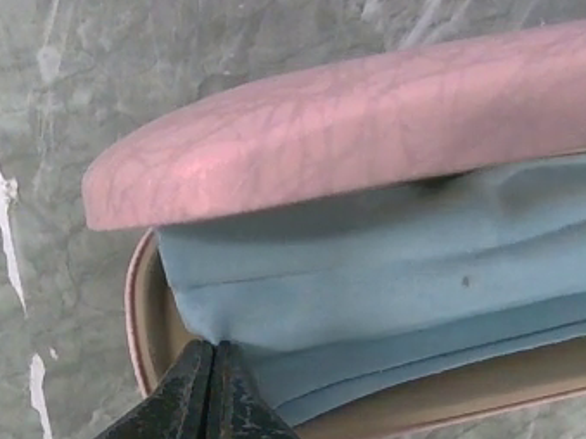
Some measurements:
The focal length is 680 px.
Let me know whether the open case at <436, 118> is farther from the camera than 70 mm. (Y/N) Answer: Y
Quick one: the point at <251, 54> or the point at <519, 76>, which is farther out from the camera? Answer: point at <251, 54>
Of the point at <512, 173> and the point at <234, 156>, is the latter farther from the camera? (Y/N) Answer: N
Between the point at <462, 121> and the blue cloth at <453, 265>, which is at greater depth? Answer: blue cloth at <453, 265>
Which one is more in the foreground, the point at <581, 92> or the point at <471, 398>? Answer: point at <581, 92>
